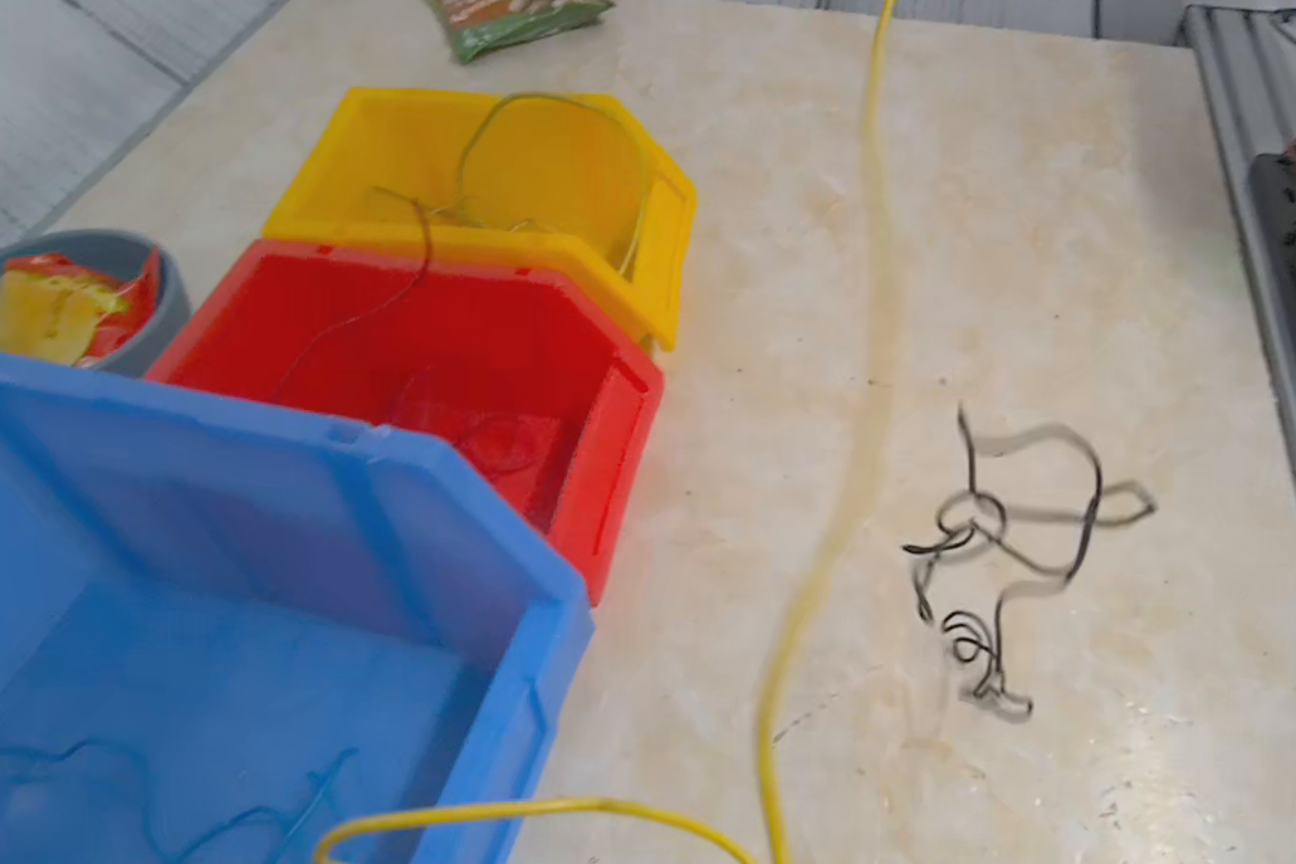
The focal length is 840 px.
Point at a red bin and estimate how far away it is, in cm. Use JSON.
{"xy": [475, 356], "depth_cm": 38.1}
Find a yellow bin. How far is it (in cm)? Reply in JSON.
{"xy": [534, 177], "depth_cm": 45.1}
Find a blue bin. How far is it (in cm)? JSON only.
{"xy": [40, 613], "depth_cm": 32.9}
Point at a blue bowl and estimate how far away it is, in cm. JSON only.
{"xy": [107, 250], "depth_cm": 41.6}
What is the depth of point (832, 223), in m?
0.498
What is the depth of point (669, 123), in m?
0.555
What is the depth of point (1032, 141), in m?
0.550
